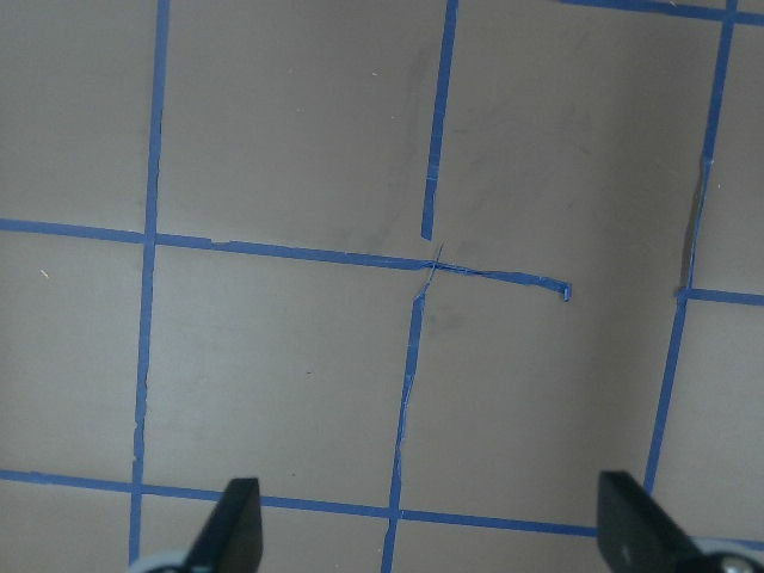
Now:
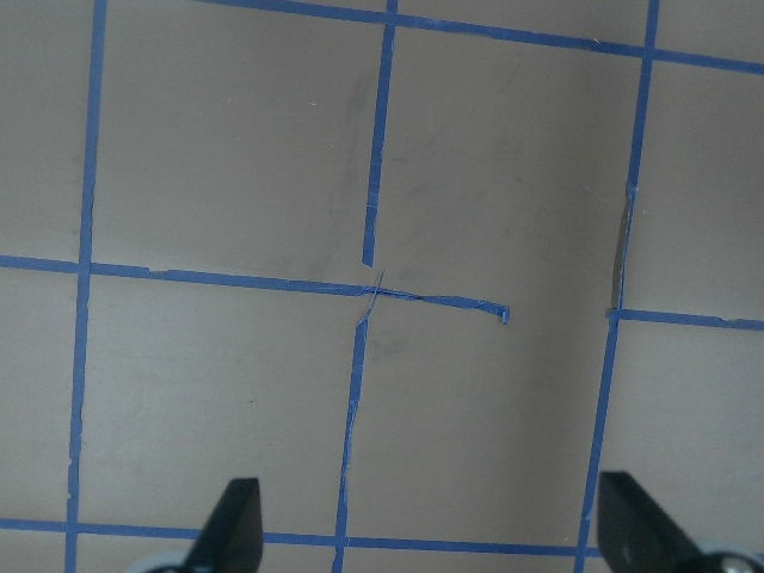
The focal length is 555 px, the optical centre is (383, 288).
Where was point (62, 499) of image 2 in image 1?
[128, 461]
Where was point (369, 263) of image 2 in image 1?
[428, 236]
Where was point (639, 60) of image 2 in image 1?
[719, 24]
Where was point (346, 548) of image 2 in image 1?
[400, 520]
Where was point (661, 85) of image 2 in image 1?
[743, 50]
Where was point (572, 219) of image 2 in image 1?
[641, 193]
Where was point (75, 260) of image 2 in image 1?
[141, 231]
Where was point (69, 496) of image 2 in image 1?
[135, 458]
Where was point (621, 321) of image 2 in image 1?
[689, 301]
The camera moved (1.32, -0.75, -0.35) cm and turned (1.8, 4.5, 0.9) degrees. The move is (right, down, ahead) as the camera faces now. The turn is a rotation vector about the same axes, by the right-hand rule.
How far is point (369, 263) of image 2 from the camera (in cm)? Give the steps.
Match in image 1: (428, 236)
Lens distortion: small
With the camera's turn undone = (428, 236) rotated by (-1.8, -4.5, -0.9) degrees = (384, 253)
Disparity in x = 384 - 369 = 15 px
Pixels from centre = 384 - 383 = 1 px
Depth = (focal length * move right - pixels from centre * move ahead) / disparity = (555 * 1.32 - 1 * (-0.35)) / 15 = (732.6 - (-0.35)) / 15 = 732.95 / 15 = 48.9 cm
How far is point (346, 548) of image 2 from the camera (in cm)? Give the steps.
Match in image 1: (400, 520)
Lens distortion: small
With the camera's turn undone = (400, 520) rotated by (-1.8, -4.5, -0.9) degrees = (360, 541)
Disparity in x = 360 - 346 = 14 px
Pixels from centre = 360 - 383 = -23 px
Depth = (focal length * move right - pixels from centre * move ahead) / disparity = (555 * 1.32 - (-23) * (-0.35)) / 14 = (732.6 - 8.05) / 14 = 724.55 / 14 = 51.8 cm
